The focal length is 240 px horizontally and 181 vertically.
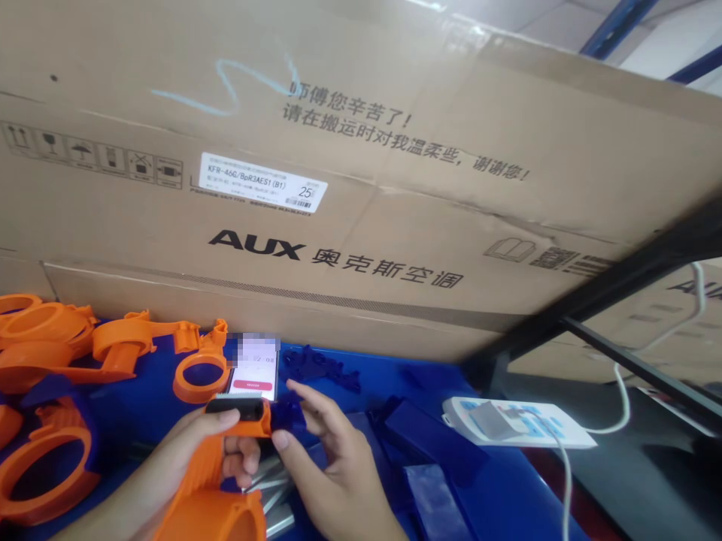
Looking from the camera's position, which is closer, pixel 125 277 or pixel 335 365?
pixel 125 277

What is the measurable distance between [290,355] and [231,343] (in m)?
0.12

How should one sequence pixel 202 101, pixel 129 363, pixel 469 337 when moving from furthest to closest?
pixel 469 337, pixel 129 363, pixel 202 101

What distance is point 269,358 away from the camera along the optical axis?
40.7cm

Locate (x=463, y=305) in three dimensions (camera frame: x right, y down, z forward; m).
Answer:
(0.162, 0.079, 0.490)

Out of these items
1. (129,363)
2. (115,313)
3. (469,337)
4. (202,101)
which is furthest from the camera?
(469,337)

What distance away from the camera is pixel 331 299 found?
0.41 m

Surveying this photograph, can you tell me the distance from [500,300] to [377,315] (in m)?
0.20

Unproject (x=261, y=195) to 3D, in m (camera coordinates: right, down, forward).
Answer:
(-0.117, -0.120, 0.263)

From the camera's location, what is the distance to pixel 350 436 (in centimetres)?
23.0

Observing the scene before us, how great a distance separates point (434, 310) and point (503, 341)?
18.6 cm

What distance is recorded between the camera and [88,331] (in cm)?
26.7

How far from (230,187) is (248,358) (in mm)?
366

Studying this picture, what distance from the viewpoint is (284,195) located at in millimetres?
272

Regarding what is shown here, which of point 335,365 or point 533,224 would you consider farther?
point 335,365

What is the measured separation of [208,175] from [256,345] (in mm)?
383

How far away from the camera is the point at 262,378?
371mm

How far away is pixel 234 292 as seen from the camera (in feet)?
1.16

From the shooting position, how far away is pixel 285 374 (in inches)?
15.69

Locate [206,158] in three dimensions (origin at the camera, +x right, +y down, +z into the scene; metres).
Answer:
(-0.161, -0.161, 0.218)

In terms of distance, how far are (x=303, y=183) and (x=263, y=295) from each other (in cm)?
23.4

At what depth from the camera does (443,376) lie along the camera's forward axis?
1.886ft

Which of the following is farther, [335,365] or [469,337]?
[469,337]
